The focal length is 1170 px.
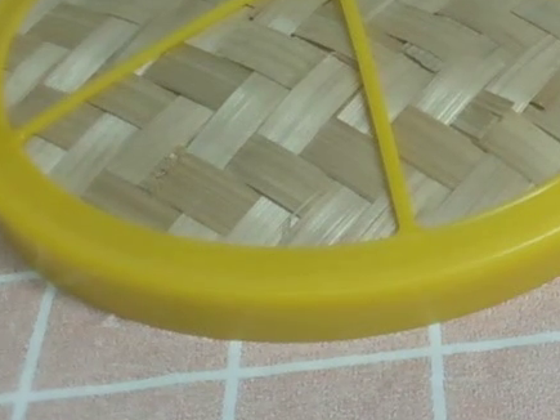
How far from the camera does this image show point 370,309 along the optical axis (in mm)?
282

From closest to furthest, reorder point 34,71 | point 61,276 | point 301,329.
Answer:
point 301,329
point 61,276
point 34,71

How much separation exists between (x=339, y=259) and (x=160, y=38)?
0.10m

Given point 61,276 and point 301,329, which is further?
point 61,276

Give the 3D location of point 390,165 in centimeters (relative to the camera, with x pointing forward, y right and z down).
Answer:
(29.6, 2.8, -1.1)

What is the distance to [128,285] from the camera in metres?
0.30

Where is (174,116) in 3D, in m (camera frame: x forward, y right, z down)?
(0.322, -0.027, -0.025)

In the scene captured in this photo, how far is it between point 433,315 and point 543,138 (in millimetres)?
55

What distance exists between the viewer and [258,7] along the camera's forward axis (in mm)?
340

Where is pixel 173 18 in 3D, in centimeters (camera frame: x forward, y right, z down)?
(34.8, -3.0, -5.5)

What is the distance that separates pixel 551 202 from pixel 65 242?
12.1 cm

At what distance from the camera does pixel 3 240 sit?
13.28 inches

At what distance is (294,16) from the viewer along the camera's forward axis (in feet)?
1.09

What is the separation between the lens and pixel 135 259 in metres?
0.30

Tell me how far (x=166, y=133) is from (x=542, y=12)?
4.32 inches

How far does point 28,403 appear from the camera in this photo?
0.29 metres

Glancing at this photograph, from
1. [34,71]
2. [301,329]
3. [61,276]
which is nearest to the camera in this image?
[301,329]

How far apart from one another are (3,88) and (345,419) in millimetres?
148

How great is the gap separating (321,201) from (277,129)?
2.7 cm

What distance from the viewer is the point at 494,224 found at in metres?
0.28

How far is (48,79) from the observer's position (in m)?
0.35
